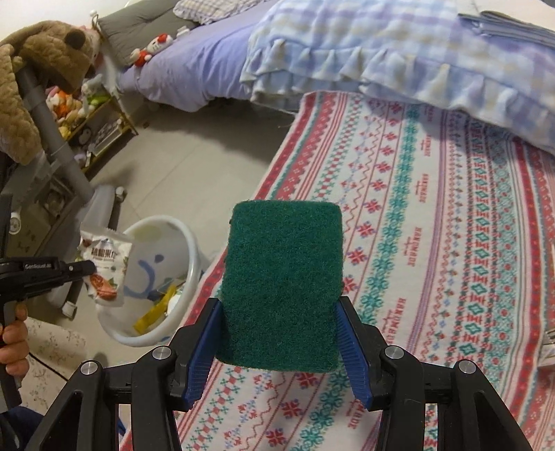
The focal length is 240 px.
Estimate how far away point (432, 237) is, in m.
0.193
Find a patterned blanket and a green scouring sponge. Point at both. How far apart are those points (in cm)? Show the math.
Patterned blanket: at (451, 226), depth ~ 18.9 cm
Green scouring sponge: at (283, 295), depth ~ 10.8 cm
Difference across the image ~ 17.8 cm
Depth difference = 18.9 - 10.8 = 8.1 cm
Straight-line distance = sqrt(difference across the image**2 + depth difference**2) = sqrt(17.8**2 + 8.1**2) = 19.6 cm
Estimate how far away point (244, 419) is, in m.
0.162
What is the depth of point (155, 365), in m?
0.061
